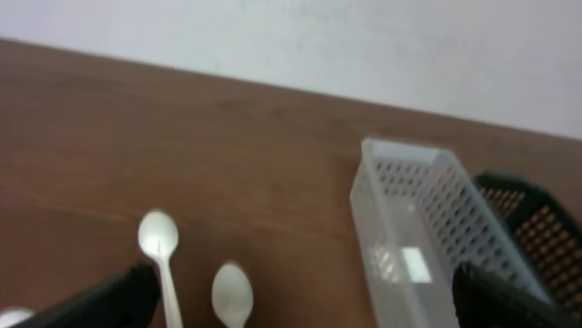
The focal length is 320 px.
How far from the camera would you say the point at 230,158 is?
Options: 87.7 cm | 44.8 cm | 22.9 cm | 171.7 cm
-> 44.8 cm
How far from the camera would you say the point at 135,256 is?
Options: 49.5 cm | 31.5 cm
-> 31.5 cm
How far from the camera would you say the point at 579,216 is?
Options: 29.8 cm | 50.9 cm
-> 50.9 cm
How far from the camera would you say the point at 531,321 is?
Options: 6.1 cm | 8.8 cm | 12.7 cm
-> 6.1 cm
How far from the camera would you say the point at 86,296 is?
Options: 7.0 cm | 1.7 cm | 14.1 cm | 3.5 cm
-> 7.0 cm
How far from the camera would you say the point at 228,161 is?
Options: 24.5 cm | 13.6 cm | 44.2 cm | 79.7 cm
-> 44.2 cm
